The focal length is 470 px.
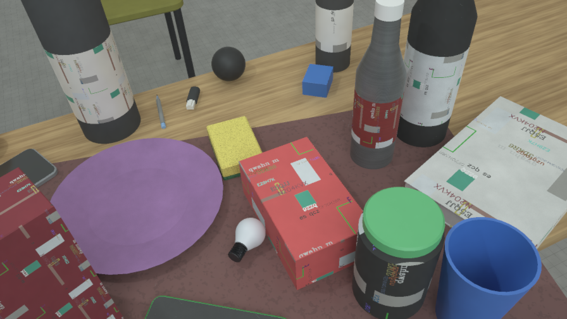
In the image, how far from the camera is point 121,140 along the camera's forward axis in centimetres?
71.3

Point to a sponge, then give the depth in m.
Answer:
(232, 145), 0.655 m

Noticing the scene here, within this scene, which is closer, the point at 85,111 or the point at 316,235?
the point at 316,235

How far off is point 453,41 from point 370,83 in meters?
0.11

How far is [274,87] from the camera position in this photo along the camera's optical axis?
31.00 inches

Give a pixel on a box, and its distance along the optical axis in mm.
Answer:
(302, 210), 526 mm

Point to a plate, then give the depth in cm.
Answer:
(139, 203), 61.9 cm

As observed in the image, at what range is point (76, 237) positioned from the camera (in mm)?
577

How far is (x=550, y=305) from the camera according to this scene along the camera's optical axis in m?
0.50

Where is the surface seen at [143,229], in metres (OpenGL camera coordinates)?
(-0.173, -0.087, -0.589)

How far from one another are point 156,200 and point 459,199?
1.248 feet

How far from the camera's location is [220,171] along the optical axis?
65.7 centimetres

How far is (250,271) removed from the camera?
0.54 meters

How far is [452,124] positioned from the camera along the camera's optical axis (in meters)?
0.70

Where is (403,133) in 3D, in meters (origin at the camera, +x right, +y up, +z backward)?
(0.170, 0.037, -0.672)

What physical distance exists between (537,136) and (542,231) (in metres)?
0.16

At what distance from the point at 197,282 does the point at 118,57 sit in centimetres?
33.3

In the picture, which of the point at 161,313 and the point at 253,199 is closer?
the point at 161,313

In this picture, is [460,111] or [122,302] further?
[460,111]

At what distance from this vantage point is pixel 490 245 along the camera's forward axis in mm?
459

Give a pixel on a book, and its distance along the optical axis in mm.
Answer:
[501,171], 597 mm
